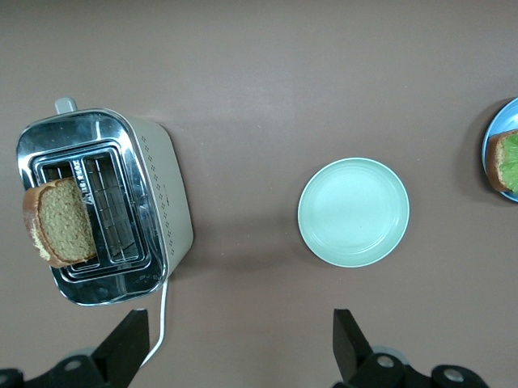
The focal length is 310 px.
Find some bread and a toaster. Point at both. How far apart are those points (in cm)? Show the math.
Bread: at (58, 226), depth ≈ 37.1 cm
Toaster: at (119, 158), depth ≈ 38.1 cm
Gap across the image ≈ 10.8 cm
Depth gap = 38.1 - 37.1 = 1.0 cm
Distance = √(gap across the image² + depth gap²) = √(10.8² + 1.0²) = 10.8 cm
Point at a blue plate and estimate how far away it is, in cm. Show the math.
Pixel: (353, 205)
Edges: (298, 212), (409, 212)
Size in the image = 409 - 298 = 111 px
Actual size ≈ 19.9 cm
Depth = focal length × actual size / size in the image = 310 × 19.9 / 111 = 55.6 cm
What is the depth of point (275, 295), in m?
0.603
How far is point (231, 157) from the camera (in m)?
0.562
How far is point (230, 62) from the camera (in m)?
0.537
